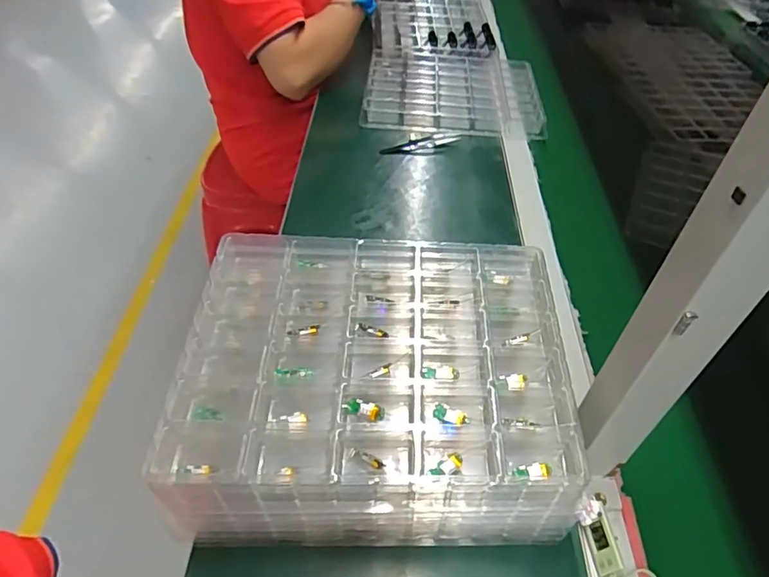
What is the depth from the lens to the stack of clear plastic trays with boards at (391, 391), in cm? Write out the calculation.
Opposite edges: (146, 459), (585, 456)
Physical span parallel to the image plane ≈ 37.0 cm
Span in the image = √((585 - 146)² + (459 - 456)²) = 439 px
Focal length ≈ 520 px
Distance = focal length × physical span / span in the image = 520 × 37.0 / 439 = 43.8 cm
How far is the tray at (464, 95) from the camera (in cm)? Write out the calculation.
Opposite edges: (364, 90), (541, 102)
Physical span parallel to the image plane ≈ 30.6 cm
Span in the image = √((541 - 364)² + (102 - 90)²) = 177 px
Distance = focal length × physical span / span in the image = 520 × 30.6 / 177 = 89.9 cm
